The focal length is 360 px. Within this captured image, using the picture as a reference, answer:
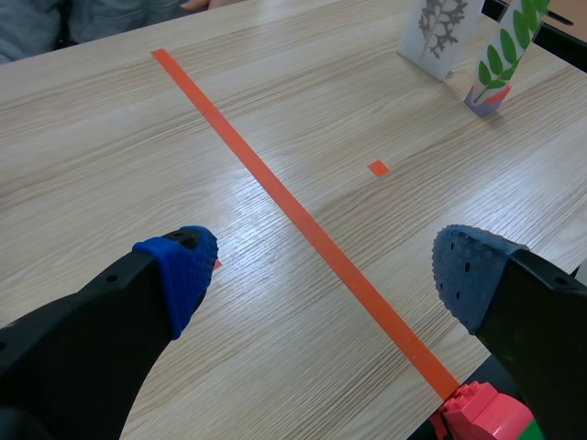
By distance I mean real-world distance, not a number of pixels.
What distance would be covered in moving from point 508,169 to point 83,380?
0.47 meters

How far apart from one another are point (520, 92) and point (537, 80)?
0.156ft

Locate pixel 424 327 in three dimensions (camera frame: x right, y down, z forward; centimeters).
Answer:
(11.1, 8.7, 31.2)

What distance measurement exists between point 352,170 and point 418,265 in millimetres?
129

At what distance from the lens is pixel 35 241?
325 mm

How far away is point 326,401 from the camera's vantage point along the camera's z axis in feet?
0.90

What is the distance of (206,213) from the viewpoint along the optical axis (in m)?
0.36

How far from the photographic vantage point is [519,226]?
0.38m

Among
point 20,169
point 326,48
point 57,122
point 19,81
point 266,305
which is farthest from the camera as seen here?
point 326,48

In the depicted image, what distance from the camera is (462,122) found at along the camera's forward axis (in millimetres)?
466

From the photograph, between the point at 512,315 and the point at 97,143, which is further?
the point at 97,143

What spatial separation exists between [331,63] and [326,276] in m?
0.33

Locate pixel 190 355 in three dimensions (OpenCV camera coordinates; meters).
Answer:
(-0.084, 0.101, 0.284)

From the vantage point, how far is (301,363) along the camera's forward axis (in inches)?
11.34

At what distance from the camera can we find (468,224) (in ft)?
1.24

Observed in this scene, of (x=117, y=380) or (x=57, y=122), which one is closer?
(x=117, y=380)

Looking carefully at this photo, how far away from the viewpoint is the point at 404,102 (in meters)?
0.48

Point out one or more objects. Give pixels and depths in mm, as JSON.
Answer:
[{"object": "white card", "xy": [440, 22], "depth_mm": 470}, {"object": "compound leaf", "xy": [506, 49], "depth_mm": 413}]
